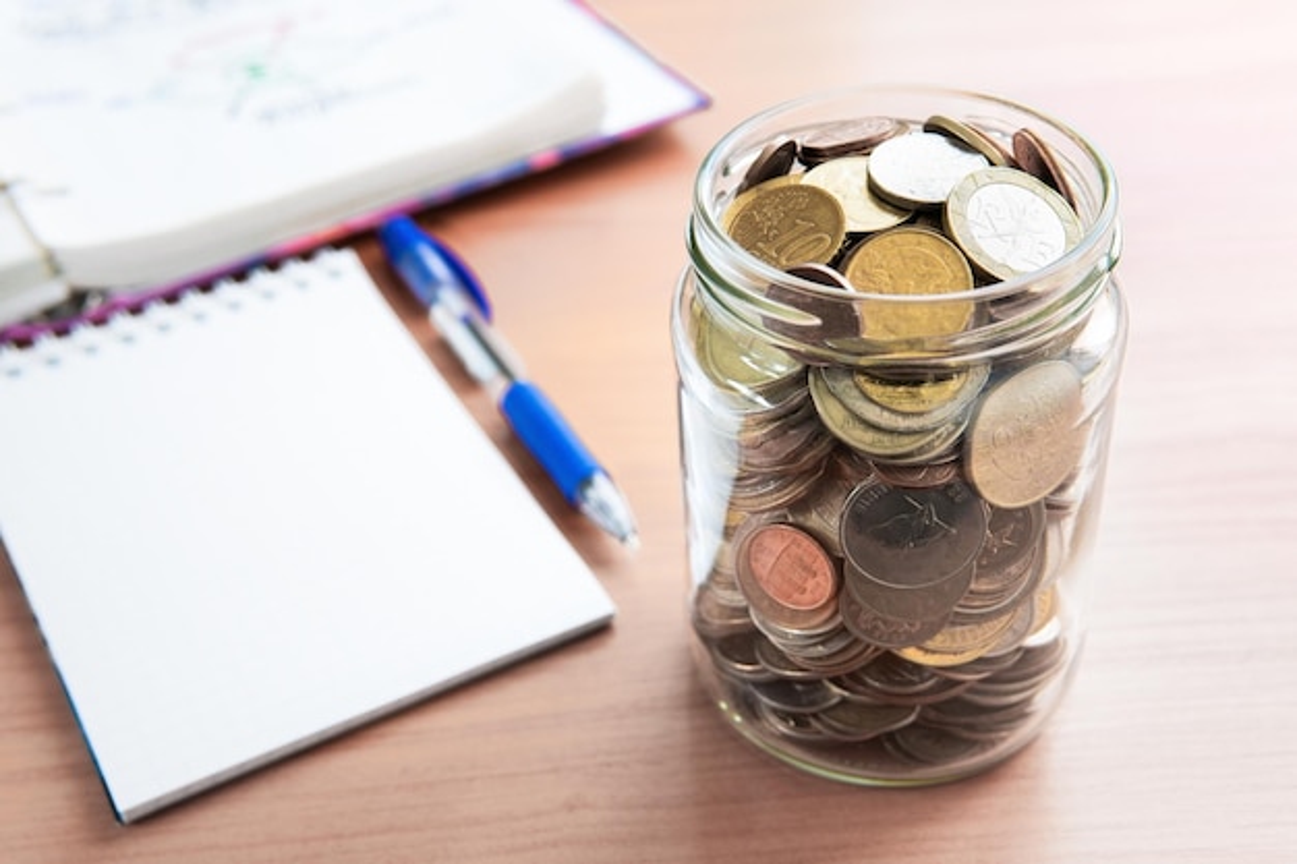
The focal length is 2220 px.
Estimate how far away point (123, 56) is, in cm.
61.9
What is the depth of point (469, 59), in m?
0.597
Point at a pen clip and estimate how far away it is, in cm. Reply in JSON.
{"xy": [429, 260], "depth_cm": 52.1}
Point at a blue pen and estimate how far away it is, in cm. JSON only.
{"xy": [504, 373], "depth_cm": 49.3}
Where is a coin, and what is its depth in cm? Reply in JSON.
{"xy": [873, 434], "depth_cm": 35.5}
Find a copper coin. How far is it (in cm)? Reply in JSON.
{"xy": [912, 533], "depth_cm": 36.6}
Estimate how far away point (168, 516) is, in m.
0.457
